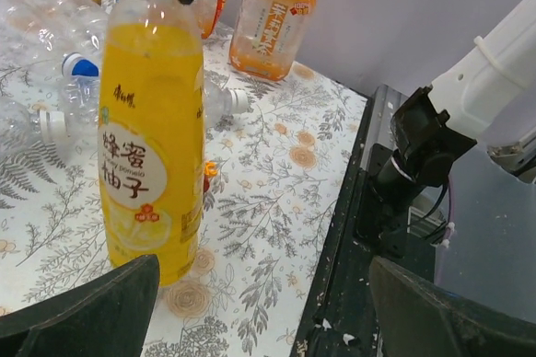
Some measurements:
[request] Which direction, right or left, would a robot push the white cap at 239,96 to get it to the yellow bottle at 151,111?
[reply] Left.
[request] Taking the yellow bottle at 151,111 as the fixed target, in which direction, right or left, must the orange bottle at 272,24 travel within the frame?
[reply] Left.
[request] For the yellow bottle at 151,111 to reach the white cap at 239,96, which depth direction relative to the camera is needed: farther or closer?
[reply] Farther.
[request] Looking at the picture, is the white cap at 239,96 down or up from the orange bottle at 272,24? Just say which.
[reply] Down.
[request] The orange bottle at 272,24 is the goal; which way does the yellow bottle at 151,111 move relative to the camera: farther or closer?
[reply] Farther.
